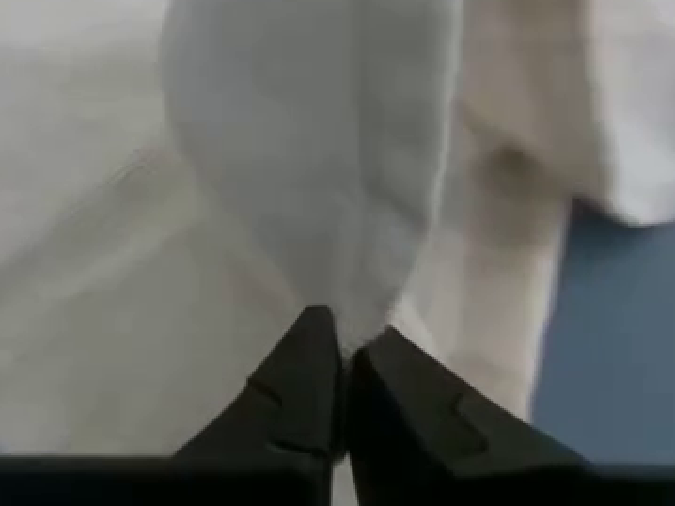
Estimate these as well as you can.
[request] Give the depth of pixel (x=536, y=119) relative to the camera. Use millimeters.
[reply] 198 mm
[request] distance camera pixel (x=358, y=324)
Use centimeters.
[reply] 9.8 cm
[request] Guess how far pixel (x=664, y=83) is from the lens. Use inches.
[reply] 9.7 in
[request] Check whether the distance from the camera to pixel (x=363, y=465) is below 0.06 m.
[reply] no
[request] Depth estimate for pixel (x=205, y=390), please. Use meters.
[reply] 0.137 m
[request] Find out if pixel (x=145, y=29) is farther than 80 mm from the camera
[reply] yes
